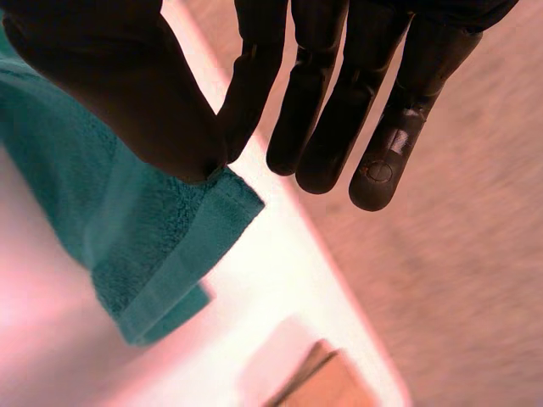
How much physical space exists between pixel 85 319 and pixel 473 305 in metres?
0.65

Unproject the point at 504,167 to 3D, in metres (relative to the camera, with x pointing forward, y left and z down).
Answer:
(0.588, -0.419, -0.059)

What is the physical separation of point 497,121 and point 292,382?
1.826 feet

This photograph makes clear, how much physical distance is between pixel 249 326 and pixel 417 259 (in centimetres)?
39.3

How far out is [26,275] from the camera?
0.979 feet

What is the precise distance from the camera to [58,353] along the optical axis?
28.5 cm

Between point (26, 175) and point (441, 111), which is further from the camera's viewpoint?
point (441, 111)

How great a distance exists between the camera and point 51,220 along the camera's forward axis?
341 mm

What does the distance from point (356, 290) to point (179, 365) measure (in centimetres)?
48.5

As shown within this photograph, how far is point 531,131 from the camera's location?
1.851 feet

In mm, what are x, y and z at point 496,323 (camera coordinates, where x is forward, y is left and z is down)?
(610, -420, 227)

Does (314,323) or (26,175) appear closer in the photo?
(26,175)

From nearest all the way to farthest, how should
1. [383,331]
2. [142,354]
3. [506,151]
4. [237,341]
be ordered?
[142,354], [237,341], [506,151], [383,331]

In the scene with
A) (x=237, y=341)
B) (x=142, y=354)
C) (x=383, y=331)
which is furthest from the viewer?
(x=383, y=331)

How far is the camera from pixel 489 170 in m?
0.60

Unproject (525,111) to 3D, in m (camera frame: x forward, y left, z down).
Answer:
(0.566, -0.440, -0.153)

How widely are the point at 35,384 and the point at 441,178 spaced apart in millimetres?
669

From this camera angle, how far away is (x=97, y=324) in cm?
32.1

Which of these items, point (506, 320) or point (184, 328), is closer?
point (184, 328)

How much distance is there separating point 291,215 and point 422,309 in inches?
13.06

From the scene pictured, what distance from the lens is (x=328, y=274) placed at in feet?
2.39

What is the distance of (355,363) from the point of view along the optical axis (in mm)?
616

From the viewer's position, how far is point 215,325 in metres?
0.42
